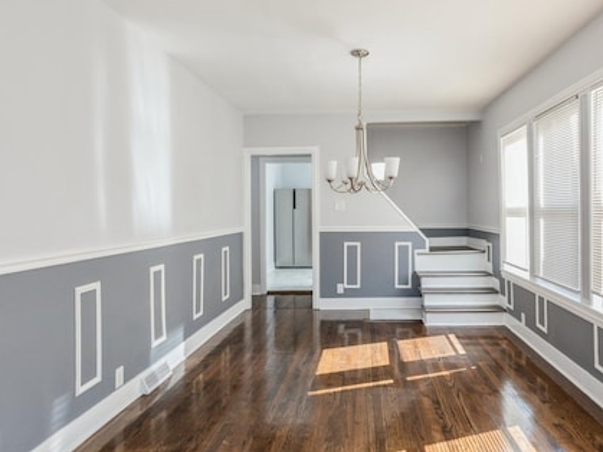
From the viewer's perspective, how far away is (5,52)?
215 cm

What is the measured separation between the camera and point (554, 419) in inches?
105

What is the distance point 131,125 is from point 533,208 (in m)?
3.40

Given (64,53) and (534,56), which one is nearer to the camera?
(64,53)

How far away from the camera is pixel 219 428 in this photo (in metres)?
2.80

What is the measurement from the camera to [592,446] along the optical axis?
2327mm

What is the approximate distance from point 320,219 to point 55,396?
12.6 ft

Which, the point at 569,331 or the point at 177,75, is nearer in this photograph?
the point at 569,331

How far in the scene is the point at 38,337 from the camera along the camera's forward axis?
236 cm

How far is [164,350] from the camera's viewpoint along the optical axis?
149 inches

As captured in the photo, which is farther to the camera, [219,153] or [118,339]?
[219,153]

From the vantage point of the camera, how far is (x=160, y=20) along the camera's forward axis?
3109mm

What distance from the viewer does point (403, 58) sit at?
145 inches

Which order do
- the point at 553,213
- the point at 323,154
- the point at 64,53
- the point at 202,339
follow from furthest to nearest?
1. the point at 323,154
2. the point at 202,339
3. the point at 553,213
4. the point at 64,53

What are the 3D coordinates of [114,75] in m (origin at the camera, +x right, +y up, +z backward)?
(-1.17, 0.95, -3.03)

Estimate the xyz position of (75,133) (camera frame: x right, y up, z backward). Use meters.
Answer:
(-1.21, 0.51, -2.65)

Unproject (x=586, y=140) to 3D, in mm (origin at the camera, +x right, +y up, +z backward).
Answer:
(1947, 584, -2945)

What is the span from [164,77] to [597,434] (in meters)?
3.80

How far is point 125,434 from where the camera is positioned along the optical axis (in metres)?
2.78

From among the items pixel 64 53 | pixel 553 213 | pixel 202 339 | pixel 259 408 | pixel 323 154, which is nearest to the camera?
pixel 64 53

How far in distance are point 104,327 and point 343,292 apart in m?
3.49

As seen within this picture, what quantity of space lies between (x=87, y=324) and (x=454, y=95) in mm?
4135

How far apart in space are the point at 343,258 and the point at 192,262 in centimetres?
219
